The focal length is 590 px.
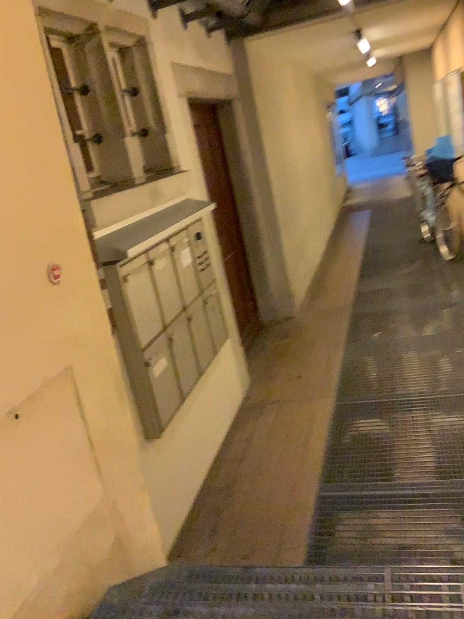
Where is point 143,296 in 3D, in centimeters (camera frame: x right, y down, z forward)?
(-41, -6, 270)

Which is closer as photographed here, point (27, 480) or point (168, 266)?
point (27, 480)

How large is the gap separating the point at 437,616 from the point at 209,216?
252 cm

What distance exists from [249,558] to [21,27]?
7.42 ft

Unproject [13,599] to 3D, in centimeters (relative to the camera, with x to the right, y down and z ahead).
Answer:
(-60, 79, 163)

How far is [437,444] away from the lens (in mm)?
3198

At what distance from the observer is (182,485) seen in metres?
2.93

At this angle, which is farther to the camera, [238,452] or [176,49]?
[176,49]

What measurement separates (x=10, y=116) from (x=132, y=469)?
1.31 m

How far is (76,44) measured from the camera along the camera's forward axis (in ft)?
9.28

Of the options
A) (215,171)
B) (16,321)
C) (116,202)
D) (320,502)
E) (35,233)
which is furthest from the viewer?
(215,171)

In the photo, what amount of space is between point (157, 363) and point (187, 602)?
1185mm

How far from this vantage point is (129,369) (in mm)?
2522

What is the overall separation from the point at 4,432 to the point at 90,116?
1786 millimetres

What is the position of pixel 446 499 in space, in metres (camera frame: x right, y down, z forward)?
(0.99, 0.88, 2.75)

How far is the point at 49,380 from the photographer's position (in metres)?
1.85

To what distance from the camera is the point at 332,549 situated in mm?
2388

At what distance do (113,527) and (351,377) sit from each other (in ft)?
8.03

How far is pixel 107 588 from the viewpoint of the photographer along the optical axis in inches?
81.4

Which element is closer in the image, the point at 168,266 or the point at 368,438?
the point at 168,266

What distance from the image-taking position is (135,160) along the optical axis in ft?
10.2

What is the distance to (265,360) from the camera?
4.73 m

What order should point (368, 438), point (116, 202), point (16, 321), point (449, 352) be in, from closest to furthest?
point (16, 321) < point (116, 202) < point (368, 438) < point (449, 352)
